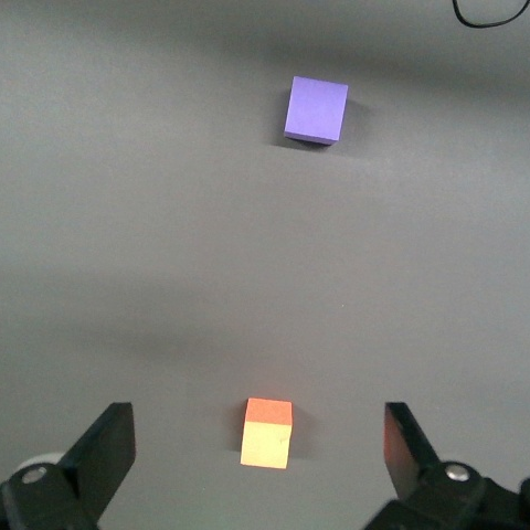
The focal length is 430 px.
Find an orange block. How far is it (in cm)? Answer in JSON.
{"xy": [269, 419], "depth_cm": 55.0}
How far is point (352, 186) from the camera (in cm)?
54.1
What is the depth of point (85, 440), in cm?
12.4
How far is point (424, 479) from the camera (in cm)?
10.6
